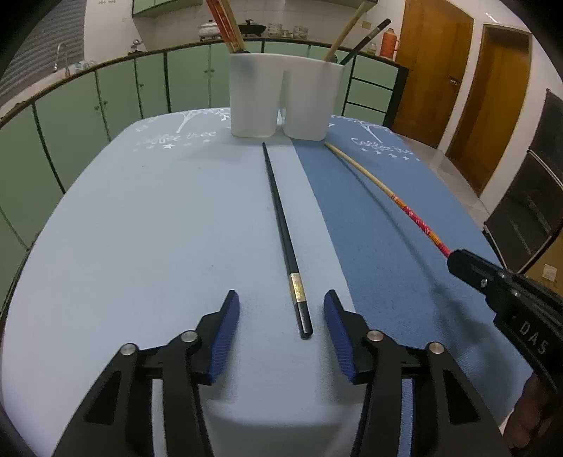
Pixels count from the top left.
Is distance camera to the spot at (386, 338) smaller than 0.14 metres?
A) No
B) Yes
B)
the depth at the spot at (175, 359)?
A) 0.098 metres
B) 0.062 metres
B)
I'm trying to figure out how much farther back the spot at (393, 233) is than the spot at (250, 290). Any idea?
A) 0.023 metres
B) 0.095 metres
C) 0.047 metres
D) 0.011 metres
C)
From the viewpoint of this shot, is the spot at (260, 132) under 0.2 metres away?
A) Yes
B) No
B)
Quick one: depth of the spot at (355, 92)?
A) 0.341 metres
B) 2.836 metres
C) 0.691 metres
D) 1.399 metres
D)
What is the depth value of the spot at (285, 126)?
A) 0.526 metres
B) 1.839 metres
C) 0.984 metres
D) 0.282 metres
D)
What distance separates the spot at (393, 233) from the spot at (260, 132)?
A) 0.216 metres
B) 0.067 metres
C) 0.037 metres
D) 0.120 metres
A)
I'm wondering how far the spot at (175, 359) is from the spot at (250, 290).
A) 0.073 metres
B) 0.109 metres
A)
